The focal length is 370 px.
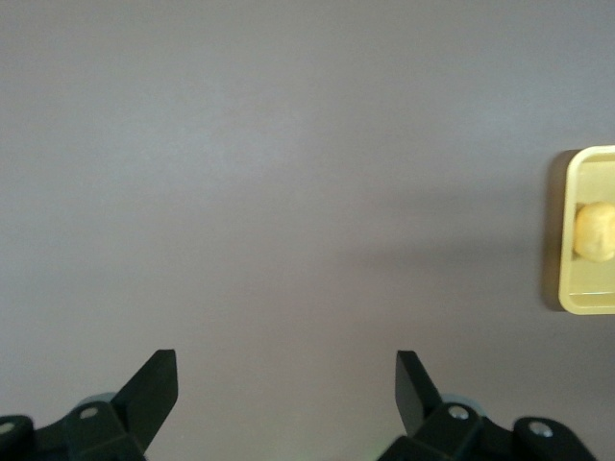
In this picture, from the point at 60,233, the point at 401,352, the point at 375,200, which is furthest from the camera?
the point at 60,233

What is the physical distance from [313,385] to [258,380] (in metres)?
0.098

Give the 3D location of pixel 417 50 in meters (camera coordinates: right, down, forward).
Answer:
(0.162, -0.279, 0.560)

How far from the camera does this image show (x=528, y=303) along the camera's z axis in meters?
0.608

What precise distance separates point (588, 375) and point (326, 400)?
0.444m

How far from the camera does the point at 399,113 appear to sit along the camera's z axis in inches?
22.69

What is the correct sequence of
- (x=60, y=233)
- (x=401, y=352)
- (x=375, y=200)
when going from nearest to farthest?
(x=401, y=352) < (x=375, y=200) < (x=60, y=233)

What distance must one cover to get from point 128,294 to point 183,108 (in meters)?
0.337

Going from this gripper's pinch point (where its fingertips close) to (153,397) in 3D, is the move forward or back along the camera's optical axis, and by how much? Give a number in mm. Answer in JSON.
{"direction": "back", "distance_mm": 34}

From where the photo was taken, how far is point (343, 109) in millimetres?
582

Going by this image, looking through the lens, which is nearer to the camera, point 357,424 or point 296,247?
point 296,247

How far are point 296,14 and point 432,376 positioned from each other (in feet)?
2.063

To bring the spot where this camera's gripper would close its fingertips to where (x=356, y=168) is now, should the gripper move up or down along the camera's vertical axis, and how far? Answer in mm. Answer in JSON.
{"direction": "up", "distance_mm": 168}

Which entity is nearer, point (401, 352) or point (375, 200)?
point (401, 352)

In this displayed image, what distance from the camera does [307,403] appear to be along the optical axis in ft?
2.183

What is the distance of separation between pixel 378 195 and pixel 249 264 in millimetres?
243

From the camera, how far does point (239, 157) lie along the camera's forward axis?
1.985 feet

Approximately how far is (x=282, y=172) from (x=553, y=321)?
0.509m

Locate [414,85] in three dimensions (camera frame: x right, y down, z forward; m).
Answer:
(0.160, -0.228, 0.568)

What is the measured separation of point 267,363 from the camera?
0.658 m

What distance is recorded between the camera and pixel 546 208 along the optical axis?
58.4 centimetres

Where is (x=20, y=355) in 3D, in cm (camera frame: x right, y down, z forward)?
(-54.3, 22.7, 69.1)

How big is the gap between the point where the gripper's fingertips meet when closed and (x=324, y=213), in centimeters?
45.7

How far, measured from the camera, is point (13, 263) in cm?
66.3

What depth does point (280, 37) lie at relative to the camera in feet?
1.874

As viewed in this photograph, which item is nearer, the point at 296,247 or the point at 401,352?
the point at 401,352

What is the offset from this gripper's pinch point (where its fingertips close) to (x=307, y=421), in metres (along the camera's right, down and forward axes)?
(0.006, 0.275, 0.506)
